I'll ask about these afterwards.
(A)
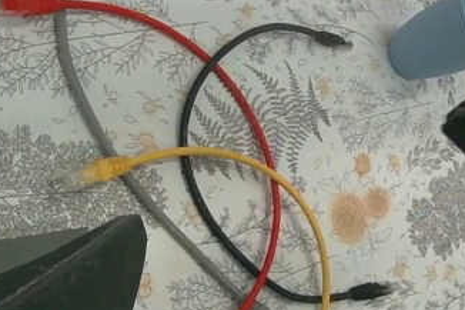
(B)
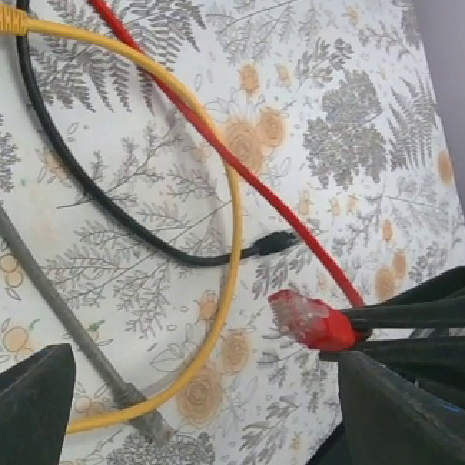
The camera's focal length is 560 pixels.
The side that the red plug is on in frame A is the left.
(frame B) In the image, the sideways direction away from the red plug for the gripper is left.
